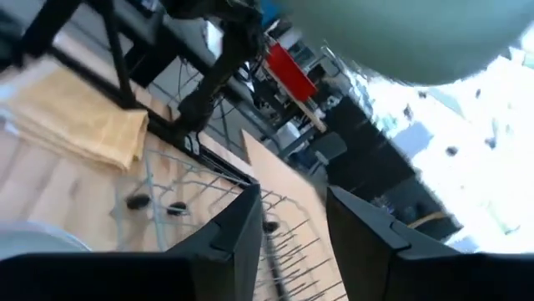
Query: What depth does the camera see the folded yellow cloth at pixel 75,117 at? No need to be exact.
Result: 53 centimeters
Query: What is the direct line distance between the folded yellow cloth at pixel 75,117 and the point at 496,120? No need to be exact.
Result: 501 centimeters
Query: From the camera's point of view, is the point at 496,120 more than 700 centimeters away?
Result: no
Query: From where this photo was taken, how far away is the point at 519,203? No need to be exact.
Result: 366 centimeters
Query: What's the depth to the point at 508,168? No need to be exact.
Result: 376 centimeters
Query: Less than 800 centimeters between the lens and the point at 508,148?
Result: yes
